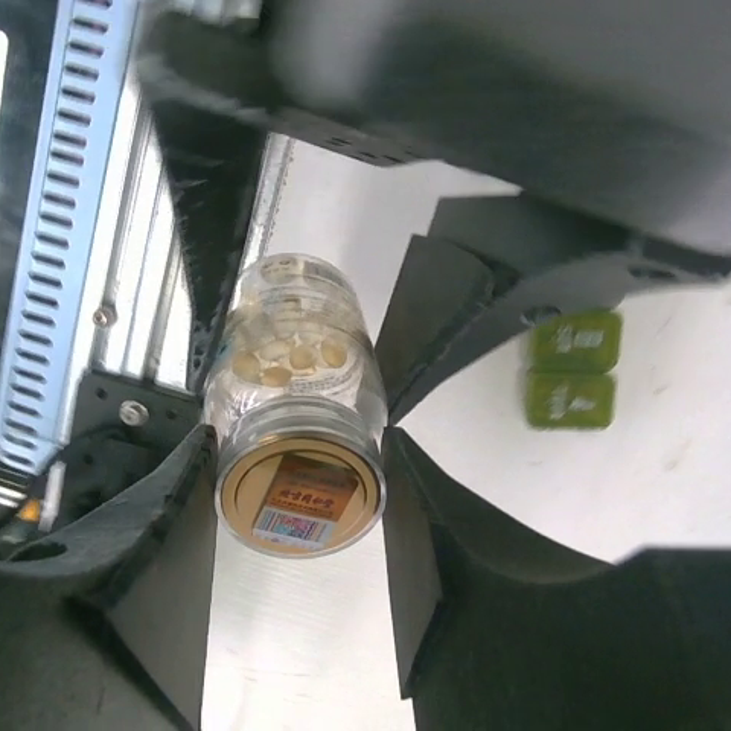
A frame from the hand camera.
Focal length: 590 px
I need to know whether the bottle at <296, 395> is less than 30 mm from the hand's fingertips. yes
